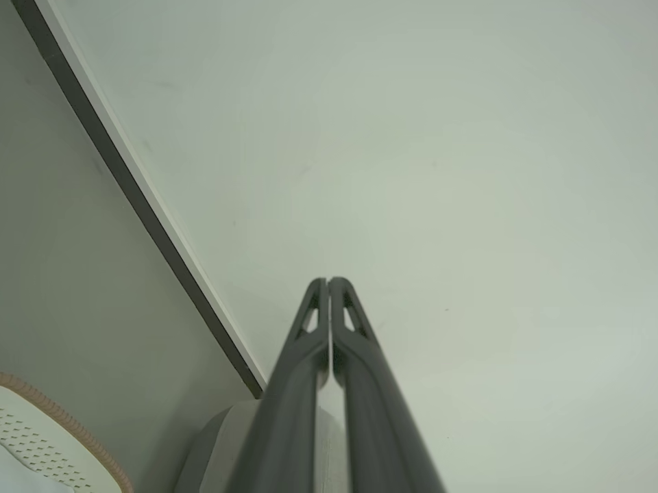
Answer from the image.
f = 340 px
Q: Please report the distance between the lens and the spot at x=92, y=362.
[A] 0.525 m
[B] 0.819 m
A: A
Q: I need to know: is the spot at x=228, y=210 over 0.3 m from the camera?
[A] Yes
[B] No
A: A
Q: Can you tell me whether the spot at x=49, y=428 or the spot at x=459, y=20 is closer to the camera?
[A] the spot at x=459, y=20
[B] the spot at x=49, y=428
A: B
Q: Say how far the spot at x=49, y=428 is from the spot at x=92, y=362.
[A] 0.220 m
[B] 0.129 m
[C] 0.075 m
A: A
